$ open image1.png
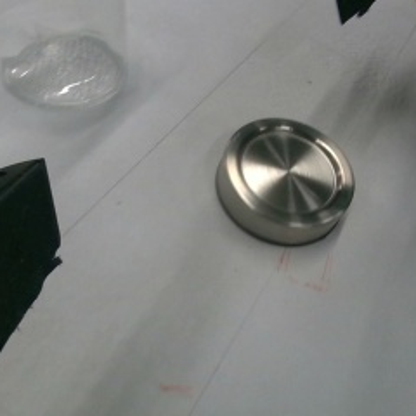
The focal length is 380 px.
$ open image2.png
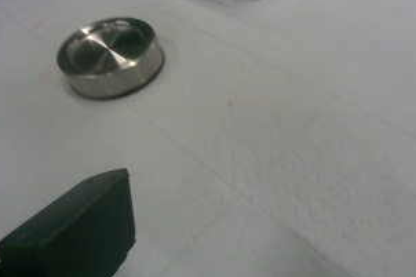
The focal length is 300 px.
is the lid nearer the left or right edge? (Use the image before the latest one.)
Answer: right
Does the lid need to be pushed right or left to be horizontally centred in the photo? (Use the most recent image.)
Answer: right
